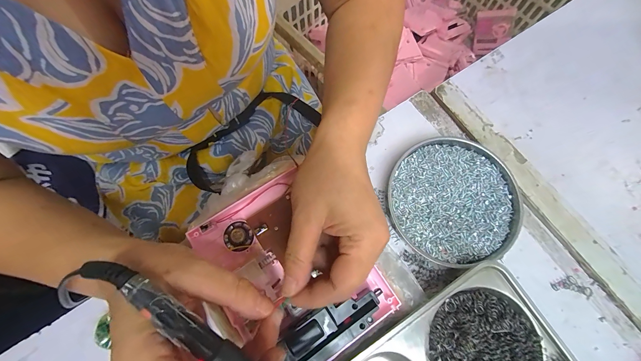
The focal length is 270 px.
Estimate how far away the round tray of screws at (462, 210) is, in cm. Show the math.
Opposite edges: (386, 202), (521, 202)
Actual size ≈ 14.6 cm
Apparent size = 521 - 386 = 135 px
Distance from the camera = focal length · actual size / apparent size = 270 · 14.6 / 135 = 29.2 cm
